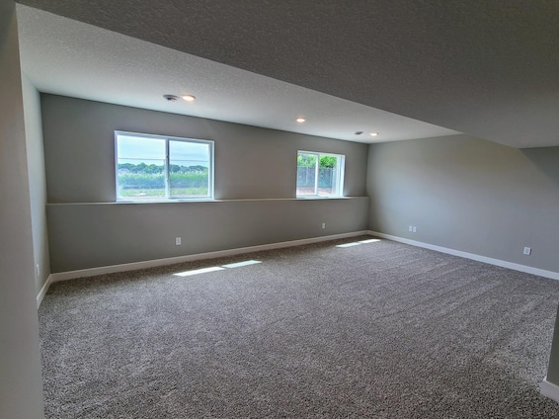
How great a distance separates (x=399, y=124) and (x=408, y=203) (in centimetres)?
230

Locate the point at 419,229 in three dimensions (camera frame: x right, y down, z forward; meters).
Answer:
(3.01, 0.43, 5.76)

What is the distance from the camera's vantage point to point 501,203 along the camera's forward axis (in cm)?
460

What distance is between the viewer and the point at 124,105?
3707mm

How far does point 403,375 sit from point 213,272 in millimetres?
2711

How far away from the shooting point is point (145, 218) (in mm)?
3968

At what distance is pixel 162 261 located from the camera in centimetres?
416

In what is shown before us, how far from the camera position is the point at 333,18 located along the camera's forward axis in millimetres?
1021

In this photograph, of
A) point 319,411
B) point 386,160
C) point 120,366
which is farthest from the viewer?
point 386,160

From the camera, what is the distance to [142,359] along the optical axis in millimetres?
2093

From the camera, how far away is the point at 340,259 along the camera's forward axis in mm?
4732

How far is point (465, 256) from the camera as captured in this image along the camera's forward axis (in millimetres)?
5049

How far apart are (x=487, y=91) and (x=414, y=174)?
14.2 feet

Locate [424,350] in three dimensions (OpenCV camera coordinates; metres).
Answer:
(1.21, 1.17, 2.27)

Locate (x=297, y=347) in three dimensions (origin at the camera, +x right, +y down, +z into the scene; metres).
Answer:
(0.15, 1.14, 2.26)

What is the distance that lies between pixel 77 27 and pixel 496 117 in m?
3.36

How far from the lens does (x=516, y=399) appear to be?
180 centimetres

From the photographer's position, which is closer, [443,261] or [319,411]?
[319,411]

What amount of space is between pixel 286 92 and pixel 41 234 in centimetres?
316

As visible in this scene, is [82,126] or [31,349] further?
[82,126]

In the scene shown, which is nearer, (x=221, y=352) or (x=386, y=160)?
(x=221, y=352)

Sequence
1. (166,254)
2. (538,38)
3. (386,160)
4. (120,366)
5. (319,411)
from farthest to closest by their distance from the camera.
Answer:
(386,160) > (166,254) > (120,366) > (319,411) > (538,38)

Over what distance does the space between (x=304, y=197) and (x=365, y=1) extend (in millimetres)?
5076
